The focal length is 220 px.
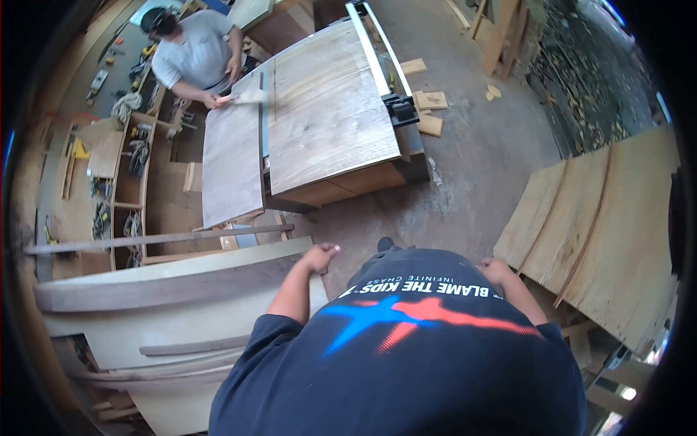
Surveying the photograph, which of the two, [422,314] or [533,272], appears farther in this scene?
[533,272]

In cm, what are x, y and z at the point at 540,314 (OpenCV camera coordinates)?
(42.9, 19.5, 31.4)

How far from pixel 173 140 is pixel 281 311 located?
2355 millimetres

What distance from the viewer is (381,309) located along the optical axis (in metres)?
0.254

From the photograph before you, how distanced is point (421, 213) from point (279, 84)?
3.585 feet

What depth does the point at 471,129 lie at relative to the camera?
3.945ft

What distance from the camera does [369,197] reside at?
1522 mm

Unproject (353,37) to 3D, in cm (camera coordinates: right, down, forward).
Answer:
(3.9, -70.4, 62.1)

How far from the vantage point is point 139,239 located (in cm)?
115.9

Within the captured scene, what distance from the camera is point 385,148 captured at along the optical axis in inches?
22.20

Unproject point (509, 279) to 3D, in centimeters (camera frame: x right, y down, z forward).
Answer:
(42.9, 14.0, 44.9)

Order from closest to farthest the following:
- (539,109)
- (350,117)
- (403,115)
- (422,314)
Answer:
(422,314)
(403,115)
(350,117)
(539,109)

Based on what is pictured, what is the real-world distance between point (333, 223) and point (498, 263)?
1.227 metres

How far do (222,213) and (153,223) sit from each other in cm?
121.2

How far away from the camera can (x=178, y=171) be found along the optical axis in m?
1.593

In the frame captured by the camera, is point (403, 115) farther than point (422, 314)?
Yes

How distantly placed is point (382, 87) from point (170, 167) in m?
1.933

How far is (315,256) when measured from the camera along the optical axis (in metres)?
0.613

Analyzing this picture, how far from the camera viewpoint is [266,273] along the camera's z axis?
132.2 centimetres

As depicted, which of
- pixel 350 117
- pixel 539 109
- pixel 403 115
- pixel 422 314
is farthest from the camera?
pixel 539 109

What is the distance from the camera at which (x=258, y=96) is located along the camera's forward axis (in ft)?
2.232

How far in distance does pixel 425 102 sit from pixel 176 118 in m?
2.207
